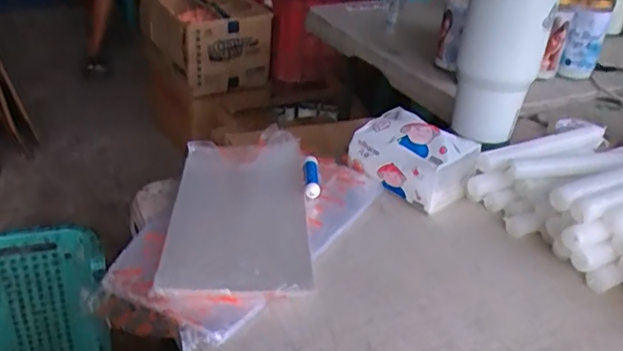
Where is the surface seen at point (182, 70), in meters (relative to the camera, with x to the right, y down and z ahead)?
(-0.418, -0.341, 1.857)

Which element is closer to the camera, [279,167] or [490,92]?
[279,167]

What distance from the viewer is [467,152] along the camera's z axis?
0.621 metres

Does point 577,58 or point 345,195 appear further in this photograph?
point 577,58

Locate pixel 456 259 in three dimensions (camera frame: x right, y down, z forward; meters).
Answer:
(0.142, 0.082, 0.562)

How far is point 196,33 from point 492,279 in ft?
4.675

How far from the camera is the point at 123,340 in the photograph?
1128 mm

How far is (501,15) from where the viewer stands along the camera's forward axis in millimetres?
659

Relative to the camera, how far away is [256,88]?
2031 millimetres

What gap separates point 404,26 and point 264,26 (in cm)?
83.7

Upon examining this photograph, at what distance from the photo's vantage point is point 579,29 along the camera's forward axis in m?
0.978

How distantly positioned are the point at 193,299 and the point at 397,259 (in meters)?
0.199

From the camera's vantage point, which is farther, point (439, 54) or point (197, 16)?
point (197, 16)

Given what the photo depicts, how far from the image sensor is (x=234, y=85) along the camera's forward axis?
6.465ft

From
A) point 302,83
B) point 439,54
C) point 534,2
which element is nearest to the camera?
point 534,2

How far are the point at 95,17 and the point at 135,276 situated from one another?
202.8 centimetres

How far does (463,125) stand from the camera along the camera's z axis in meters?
0.721

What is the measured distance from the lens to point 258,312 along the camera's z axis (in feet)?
1.533

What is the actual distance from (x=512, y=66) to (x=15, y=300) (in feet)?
2.392

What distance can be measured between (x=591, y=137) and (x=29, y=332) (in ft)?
2.668

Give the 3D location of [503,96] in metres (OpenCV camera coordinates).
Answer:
(0.235, -0.097, 0.703)

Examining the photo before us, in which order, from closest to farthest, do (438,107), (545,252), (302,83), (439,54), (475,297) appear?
(475,297)
(545,252)
(439,54)
(438,107)
(302,83)

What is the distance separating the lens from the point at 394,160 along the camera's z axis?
2.075 feet
